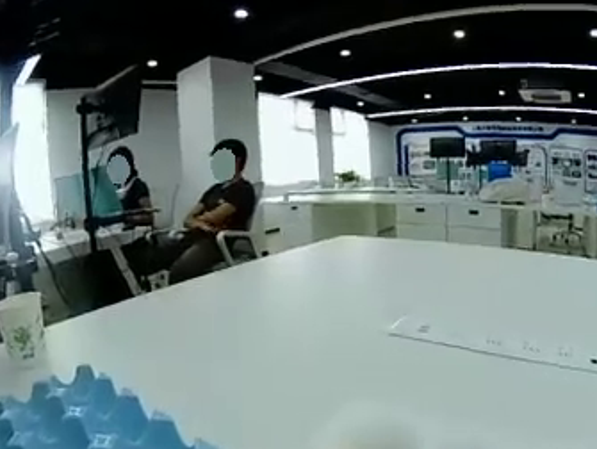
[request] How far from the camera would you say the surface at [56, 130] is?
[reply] approx. 162.2 in
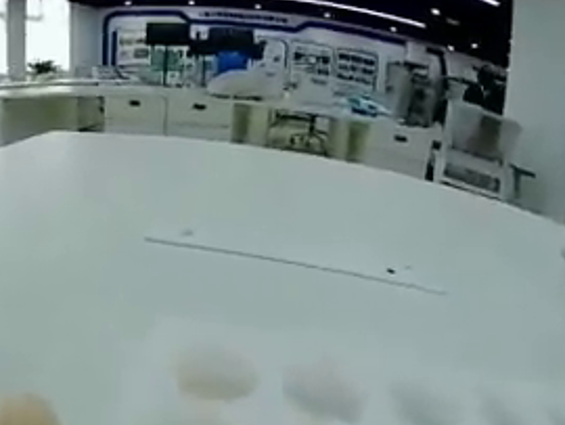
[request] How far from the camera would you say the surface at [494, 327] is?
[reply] approx. 14.4 in
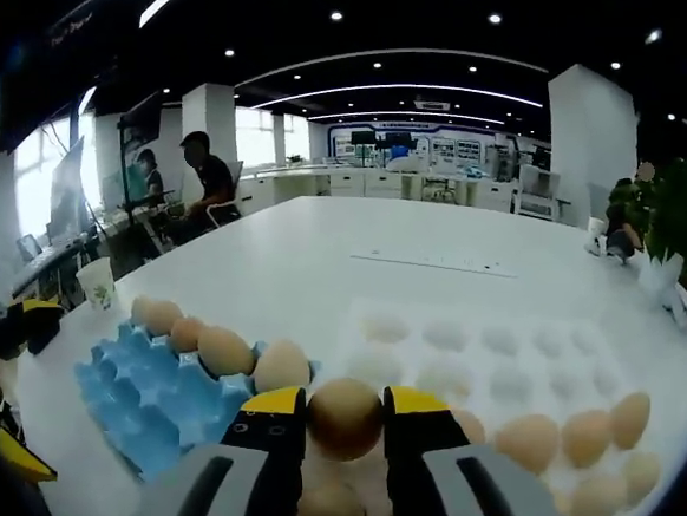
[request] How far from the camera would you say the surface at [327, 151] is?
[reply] approx. 260.2 in
